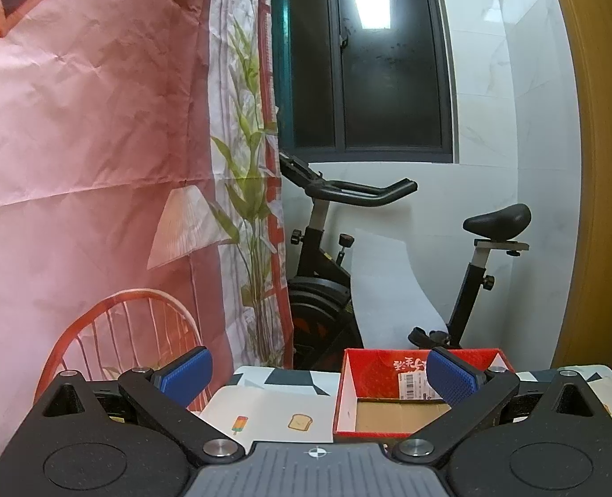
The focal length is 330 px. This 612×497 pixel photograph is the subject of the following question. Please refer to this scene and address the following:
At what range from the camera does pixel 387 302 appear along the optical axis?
45.00 inches

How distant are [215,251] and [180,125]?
0.882 ft

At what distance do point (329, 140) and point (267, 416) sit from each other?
1254 mm

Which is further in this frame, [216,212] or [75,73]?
[216,212]

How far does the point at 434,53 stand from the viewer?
4.220ft

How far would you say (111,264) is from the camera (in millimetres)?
392

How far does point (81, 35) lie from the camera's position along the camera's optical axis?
28.0 cm

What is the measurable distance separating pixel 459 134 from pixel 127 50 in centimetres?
123.4

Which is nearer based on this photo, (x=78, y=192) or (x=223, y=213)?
(x=78, y=192)

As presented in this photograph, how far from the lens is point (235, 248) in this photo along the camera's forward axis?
2.505 ft

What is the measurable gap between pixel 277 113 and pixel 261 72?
731 millimetres

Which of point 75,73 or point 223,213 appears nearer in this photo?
point 75,73

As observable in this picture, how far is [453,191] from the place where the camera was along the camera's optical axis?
4.162ft

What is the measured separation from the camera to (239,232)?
2.567 ft

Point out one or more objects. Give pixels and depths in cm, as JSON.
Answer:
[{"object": "cartoon-print cloth", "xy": [272, 420], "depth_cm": 57.9}]

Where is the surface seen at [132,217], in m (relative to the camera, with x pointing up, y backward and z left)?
(0.048, -0.432, 0.250)

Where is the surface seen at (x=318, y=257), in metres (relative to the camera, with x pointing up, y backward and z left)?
(-0.031, -1.170, -0.043)

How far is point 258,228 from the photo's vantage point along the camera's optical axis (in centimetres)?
87.7
